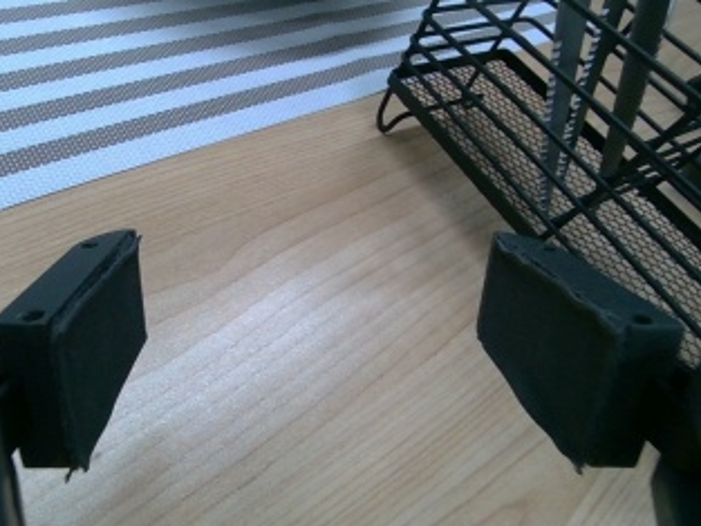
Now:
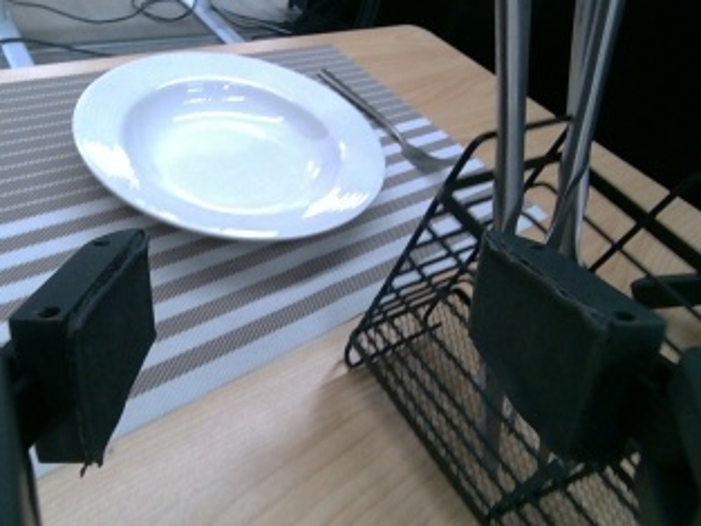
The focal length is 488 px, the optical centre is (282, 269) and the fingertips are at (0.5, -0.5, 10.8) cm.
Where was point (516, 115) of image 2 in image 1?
out of view
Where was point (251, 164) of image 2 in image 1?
out of view
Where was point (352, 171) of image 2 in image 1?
out of view
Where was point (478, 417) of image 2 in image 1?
[526, 182]
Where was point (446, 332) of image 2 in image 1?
[492, 103]
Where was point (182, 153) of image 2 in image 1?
out of view
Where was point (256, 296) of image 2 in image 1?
[277, 61]
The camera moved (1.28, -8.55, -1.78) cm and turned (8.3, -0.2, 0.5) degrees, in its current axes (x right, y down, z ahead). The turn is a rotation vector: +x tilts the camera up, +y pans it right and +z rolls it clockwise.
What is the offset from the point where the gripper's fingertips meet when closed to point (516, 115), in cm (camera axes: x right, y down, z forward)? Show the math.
Same point in image 1: out of view, so can't triangulate
Depth ≈ 15.5 cm
Right of the camera = (x - centre x) · depth / focal length = (516 - 282) · 15.5 / 488 = 7.4 cm
Down from the camera = (y - centre y) · depth / focal length = (115 - 269) · 15.5 / 488 = -4.9 cm
From the fingertips = (right, down, depth) - fingertips = (7.4, -4.9, 15.5) - (0.5, -0.5, 10.8) = (6.9, -4.4, 4.7) cm
Is that point where the fingertips would close? no
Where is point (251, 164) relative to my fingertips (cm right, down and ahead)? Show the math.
Same point in image 1: out of view, so can't triangulate
Depth ≈ 35.1 cm
Right of the camera = (x - centre x) · depth / focal length = (251 - 282) · 35.1 / 488 = -2.2 cm
Down from the camera = (y - centre y) · depth / focal length = (164 - 269) · 35.1 / 488 = -7.6 cm
From the fingertips = (right, down, depth) - fingertips = (-2.2, -7.6, 35.1) - (0.5, -0.5, 10.8) = (-2.7, -7.1, 24.3) cm
Is that point where the fingertips would close? no
